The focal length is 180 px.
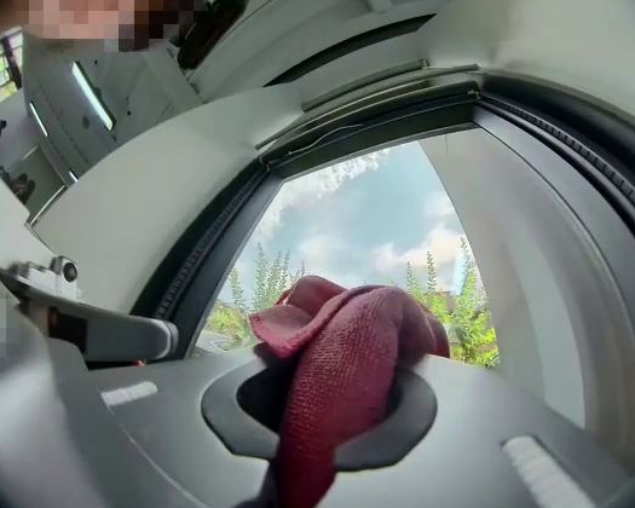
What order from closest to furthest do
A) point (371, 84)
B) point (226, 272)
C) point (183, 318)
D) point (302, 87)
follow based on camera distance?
point (183, 318) < point (226, 272) < point (371, 84) < point (302, 87)

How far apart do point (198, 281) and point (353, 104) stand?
584 mm

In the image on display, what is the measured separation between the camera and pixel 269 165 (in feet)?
1.893

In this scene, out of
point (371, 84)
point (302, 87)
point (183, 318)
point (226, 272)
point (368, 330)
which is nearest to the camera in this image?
point (368, 330)

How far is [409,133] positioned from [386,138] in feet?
0.221

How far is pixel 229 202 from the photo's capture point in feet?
1.532

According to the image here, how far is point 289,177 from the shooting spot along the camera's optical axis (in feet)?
2.095

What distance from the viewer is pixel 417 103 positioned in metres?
0.335

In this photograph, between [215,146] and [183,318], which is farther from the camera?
[215,146]

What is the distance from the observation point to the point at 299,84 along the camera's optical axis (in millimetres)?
866

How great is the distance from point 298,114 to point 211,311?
108.2 centimetres

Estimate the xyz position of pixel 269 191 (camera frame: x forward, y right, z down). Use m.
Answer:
(0.581, -0.162, -0.206)

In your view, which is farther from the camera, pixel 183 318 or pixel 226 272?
pixel 226 272

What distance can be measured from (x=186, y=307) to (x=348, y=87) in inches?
47.82

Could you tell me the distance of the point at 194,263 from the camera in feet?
1.153

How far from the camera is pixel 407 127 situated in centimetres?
39.9

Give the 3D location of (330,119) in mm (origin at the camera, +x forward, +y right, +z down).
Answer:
(443, 33, -382)

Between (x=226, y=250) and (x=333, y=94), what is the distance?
3.418 feet

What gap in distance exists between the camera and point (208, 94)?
1223 millimetres

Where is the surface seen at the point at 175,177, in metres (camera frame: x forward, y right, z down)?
(0.358, -0.339, -0.178)

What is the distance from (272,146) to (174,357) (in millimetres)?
648

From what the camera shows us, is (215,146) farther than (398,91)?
Yes

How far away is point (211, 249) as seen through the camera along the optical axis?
1.273 feet
